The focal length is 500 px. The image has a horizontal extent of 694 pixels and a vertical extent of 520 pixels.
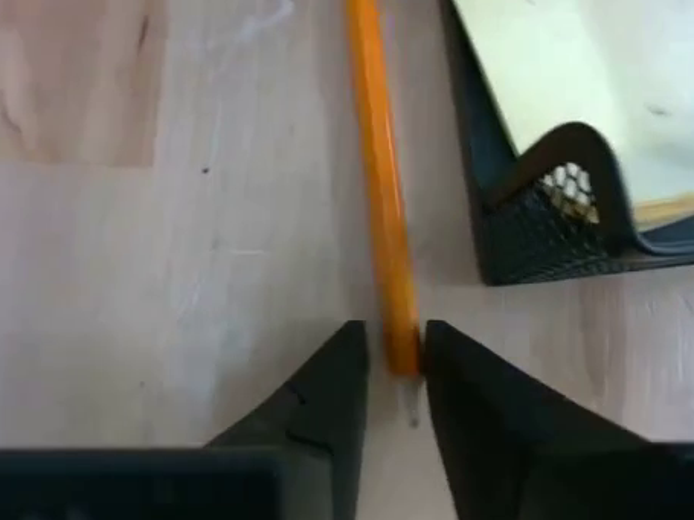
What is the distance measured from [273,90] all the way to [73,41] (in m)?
0.041

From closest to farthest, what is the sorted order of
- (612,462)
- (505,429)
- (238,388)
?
(612,462) < (505,429) < (238,388)

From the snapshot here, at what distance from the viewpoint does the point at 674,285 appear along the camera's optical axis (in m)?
0.104

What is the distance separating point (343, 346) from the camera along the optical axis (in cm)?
8.9

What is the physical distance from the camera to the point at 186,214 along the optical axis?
0.324 feet

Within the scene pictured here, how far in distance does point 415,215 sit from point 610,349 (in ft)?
0.162

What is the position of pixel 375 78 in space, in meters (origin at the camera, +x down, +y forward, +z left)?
(-0.038, 0.103, -0.006)

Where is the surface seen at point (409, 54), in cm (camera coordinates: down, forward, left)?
(-4.4, 10.6, -1.3)

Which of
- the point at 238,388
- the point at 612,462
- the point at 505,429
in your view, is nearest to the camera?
the point at 612,462

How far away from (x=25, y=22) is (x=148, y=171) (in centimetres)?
4.0

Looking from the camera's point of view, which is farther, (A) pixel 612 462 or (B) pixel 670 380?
(B) pixel 670 380

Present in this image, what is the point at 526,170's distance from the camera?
87 millimetres

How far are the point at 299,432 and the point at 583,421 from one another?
3.6 centimetres

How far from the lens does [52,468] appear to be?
0.035m

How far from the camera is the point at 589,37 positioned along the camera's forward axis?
0.105 m

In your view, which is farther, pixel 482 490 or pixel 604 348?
pixel 604 348

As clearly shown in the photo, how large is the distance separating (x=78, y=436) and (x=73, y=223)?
0.041 metres

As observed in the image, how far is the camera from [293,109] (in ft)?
0.337

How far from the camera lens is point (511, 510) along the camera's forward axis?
0.204 feet

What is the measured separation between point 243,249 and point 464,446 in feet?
0.179

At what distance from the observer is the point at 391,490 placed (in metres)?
0.096

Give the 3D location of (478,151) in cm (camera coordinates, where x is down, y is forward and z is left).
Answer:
(-2.3, 10.3, -2.7)
